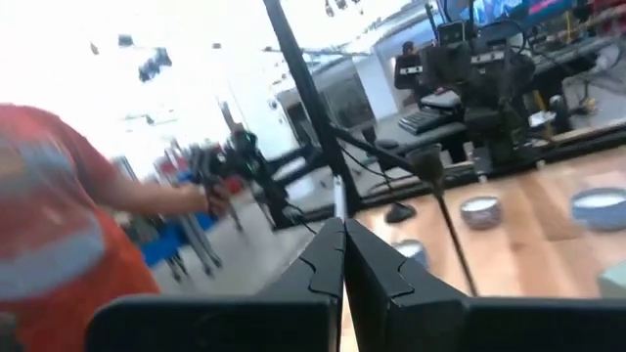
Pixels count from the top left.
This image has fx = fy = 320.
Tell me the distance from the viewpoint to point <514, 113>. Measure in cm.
63.1 cm
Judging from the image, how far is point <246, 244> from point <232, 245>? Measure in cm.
32.5 cm
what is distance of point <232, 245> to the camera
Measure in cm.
428.1 cm
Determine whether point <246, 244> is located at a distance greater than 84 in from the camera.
yes
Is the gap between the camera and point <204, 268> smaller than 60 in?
no
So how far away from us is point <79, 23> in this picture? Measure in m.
3.272 m
